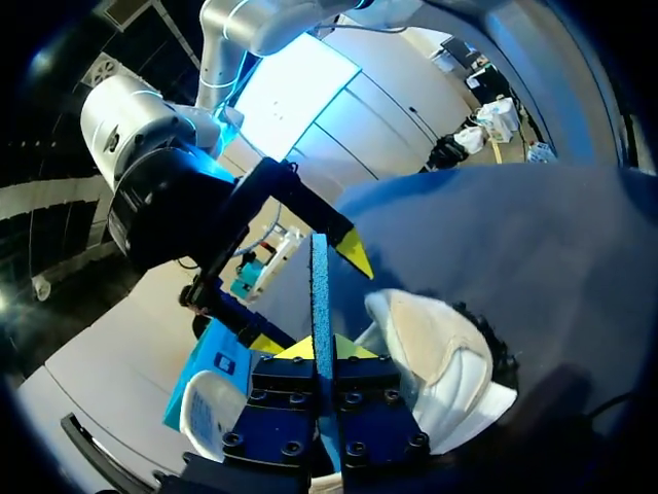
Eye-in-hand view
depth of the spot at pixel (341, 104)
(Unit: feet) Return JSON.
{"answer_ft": 5.7}
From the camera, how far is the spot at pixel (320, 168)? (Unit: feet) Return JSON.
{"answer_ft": 6.6}
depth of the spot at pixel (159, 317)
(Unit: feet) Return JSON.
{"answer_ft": 6.2}
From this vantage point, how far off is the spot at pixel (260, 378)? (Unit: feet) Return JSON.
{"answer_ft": 0.2}
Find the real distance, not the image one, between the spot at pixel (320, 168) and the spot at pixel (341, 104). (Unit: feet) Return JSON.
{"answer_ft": 2.3}
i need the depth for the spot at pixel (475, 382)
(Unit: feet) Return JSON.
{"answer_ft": 0.2}
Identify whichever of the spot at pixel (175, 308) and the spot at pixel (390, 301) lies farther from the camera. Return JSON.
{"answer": "spot at pixel (175, 308)"}
